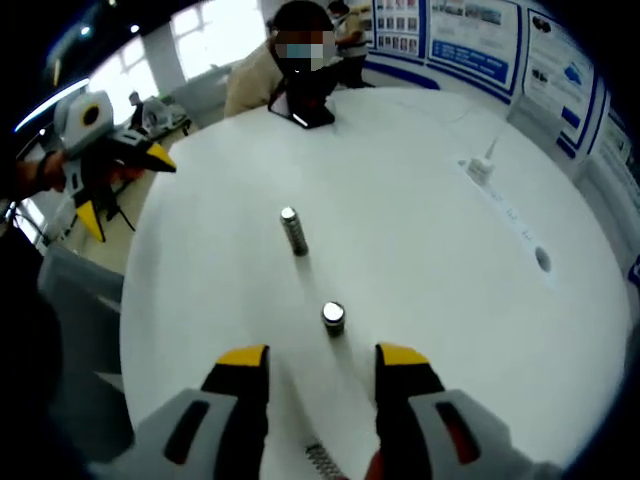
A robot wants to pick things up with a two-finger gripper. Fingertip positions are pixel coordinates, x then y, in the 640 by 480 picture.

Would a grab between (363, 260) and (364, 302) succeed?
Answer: No

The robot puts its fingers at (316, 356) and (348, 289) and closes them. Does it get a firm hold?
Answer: Yes

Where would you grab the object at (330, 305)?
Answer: [[310, 326], [358, 318]]

